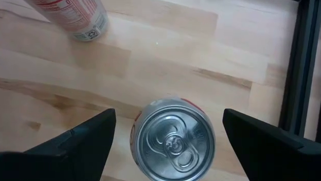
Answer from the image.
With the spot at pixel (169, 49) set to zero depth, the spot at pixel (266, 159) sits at -172 millimeters.
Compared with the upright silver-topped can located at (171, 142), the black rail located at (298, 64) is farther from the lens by 121 millimeters.
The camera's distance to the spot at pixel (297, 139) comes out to 68 millimeters.
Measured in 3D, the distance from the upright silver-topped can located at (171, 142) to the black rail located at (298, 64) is 231 millimeters.
